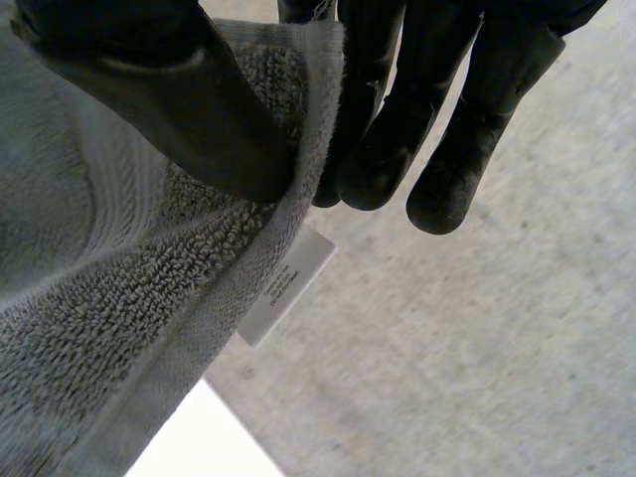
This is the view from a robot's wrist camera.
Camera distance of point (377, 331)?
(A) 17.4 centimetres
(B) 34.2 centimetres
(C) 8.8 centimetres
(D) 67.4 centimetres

(D) 67.4 centimetres

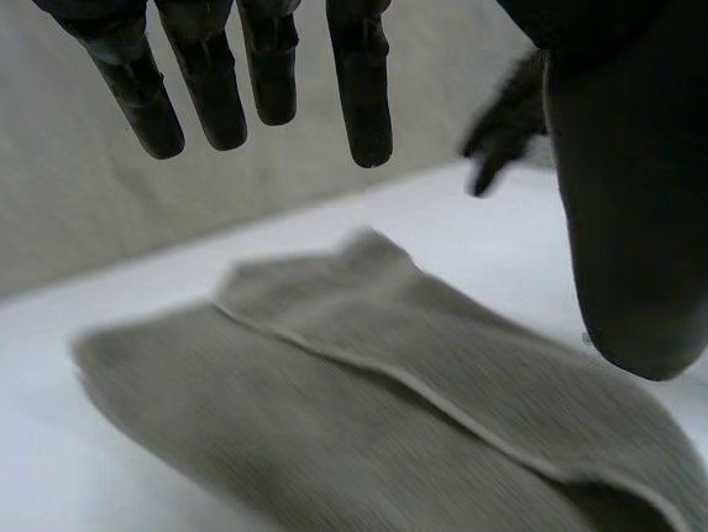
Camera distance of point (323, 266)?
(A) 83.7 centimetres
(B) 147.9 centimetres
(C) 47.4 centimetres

(C) 47.4 centimetres

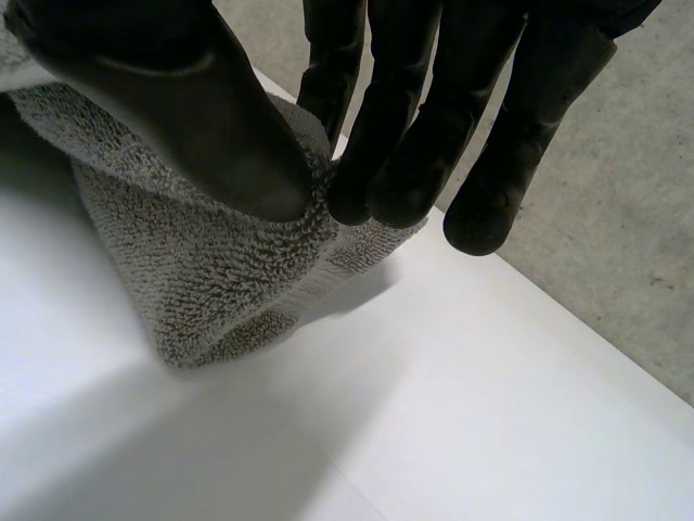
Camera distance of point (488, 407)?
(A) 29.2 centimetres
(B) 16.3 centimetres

(A) 29.2 centimetres

